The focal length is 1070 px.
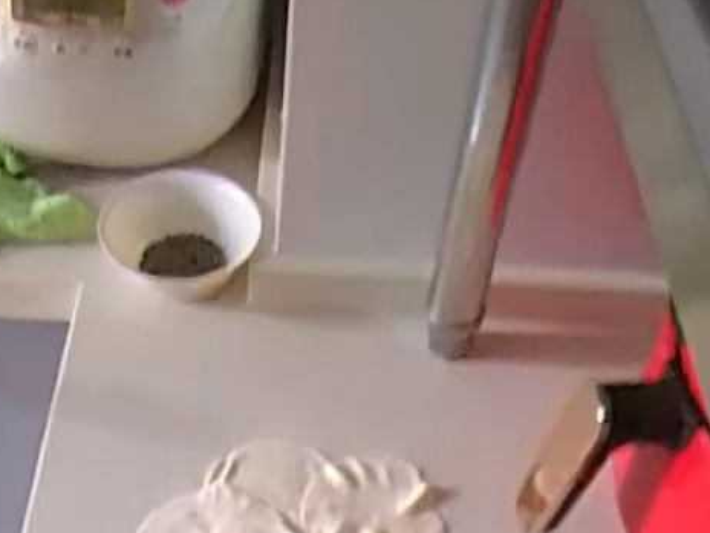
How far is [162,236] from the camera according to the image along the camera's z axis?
790mm

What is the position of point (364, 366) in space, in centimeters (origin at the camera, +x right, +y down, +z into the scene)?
(0.7, 6.9, 74.4)

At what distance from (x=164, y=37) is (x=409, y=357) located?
0.284 meters

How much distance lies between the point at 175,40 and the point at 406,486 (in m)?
0.348

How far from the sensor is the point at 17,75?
30.32 inches

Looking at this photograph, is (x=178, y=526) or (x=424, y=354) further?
(x=424, y=354)

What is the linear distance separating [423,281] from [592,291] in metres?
0.120

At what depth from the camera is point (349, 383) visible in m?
0.744

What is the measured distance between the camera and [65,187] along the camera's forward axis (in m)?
0.798

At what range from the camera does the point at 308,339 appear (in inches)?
29.37

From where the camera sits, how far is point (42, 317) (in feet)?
2.534

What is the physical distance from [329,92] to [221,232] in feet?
0.445

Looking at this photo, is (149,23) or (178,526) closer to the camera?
(178,526)

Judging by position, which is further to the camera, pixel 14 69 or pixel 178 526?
pixel 14 69

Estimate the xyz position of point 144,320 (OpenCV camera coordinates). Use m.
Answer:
(-0.148, 0.038, 0.748)

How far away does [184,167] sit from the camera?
0.789 meters

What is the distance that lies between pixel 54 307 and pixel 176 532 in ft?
0.710

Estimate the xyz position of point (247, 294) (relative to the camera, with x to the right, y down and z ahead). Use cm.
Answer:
(-7.6, 2.0, 74.7)

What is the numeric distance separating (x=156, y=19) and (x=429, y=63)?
0.669 ft

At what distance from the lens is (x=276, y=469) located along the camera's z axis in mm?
670

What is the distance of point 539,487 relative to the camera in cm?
65.1
